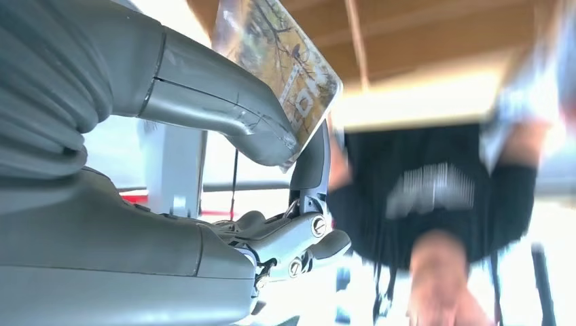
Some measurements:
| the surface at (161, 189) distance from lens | 124.8 centimetres |
